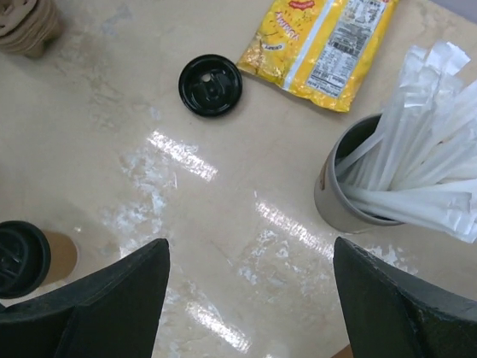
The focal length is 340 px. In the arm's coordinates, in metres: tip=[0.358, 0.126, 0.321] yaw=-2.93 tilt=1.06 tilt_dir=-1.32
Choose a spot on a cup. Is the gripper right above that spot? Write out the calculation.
Cup: pixel (20, 257)
Spot straight below the gripper: (267, 259)
Error right in the picture ≈ -0.272 m
Error up in the picture ≈ -0.002 m
Picture right, in the arm's axes = (cos(yaw), sin(yaw)) = (cos(-2.93), sin(-2.93)) = (-0.978, -0.210)
Picture up, in the arm's axes = (-sin(yaw), cos(yaw)) = (0.210, -0.978)
Move = error right · picture right + error up · picture up = -0.272 · (-0.978, -0.210) + (-0.002) · (0.210, -0.978) = (0.266, 0.059) m
New position = tip + move = (0.358, 0.126) + (0.266, 0.059) = (0.624, 0.185) m
Length of the move = √(0.266² + 0.059²) = 0.272 m
Lined up (within 0.02 m)? 0.272 ≥ 0.02, so no
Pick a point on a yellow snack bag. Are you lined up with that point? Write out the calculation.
Yellow snack bag: pixel (314, 45)
Spot straight below the gripper: (267, 259)
Error right in the picture ≈ 0.066 m
Error up in the picture ≈ 0.289 m
Picture right, in the arm's axes = (cos(yaw), sin(yaw)) = (cos(-2.93), sin(-2.93)) = (-0.978, -0.210)
Picture up, in the arm's axes = (-sin(yaw), cos(yaw)) = (0.210, -0.978)
Move = error right · picture right + error up · picture up = 0.066 · (-0.978, -0.210) + 0.289 · (0.210, -0.978) = (-0.004, -0.297) m
New position = tip + move = (0.358, 0.126) + (-0.004, -0.297) = (0.354, -0.171) m
Length of the move = √((-0.004)² + (-0.297)²) = 0.297 m
Lined up (within 0.02 m)? 0.297 ≥ 0.02, so no
